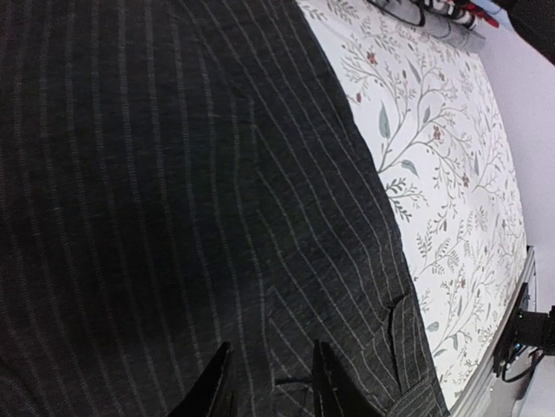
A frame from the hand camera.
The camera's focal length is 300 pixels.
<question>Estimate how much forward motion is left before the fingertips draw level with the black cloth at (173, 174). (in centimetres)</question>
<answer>5.4 centimetres</answer>
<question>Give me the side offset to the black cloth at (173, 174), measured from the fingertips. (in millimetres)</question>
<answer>44 millimetres left</answer>
